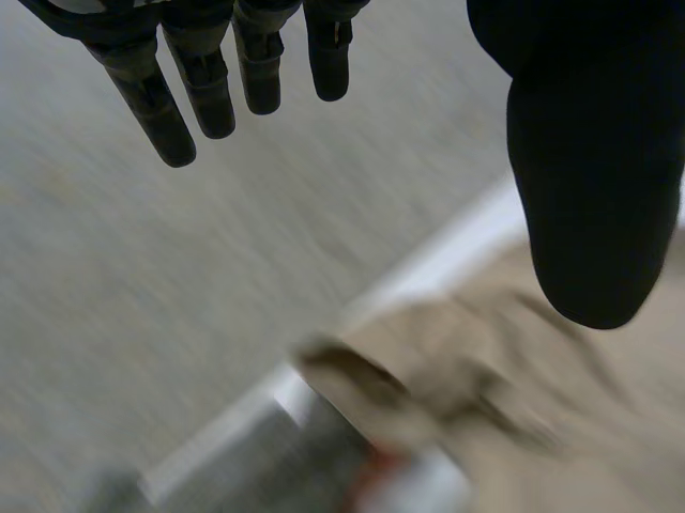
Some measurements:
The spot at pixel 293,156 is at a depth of 68.0 centimetres.
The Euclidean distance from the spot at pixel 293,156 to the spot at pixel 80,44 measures 32.2 centimetres.
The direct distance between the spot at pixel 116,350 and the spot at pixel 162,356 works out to 6.0 centimetres.
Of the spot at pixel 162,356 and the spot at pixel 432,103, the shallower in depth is the spot at pixel 162,356.
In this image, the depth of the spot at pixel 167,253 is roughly 60.3 centimetres.
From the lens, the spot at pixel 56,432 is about 54.8 centimetres away.
